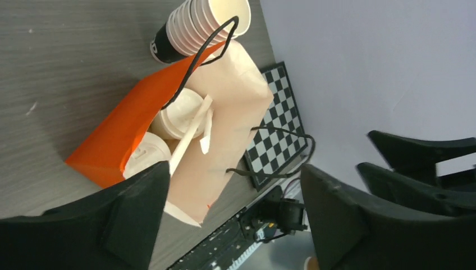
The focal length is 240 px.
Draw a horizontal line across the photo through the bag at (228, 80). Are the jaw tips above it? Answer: no
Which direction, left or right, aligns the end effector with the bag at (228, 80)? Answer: left
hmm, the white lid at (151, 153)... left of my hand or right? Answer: left
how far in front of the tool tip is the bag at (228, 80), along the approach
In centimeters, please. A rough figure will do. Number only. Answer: 22
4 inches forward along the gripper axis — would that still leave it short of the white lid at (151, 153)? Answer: yes
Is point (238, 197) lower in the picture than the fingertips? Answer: yes
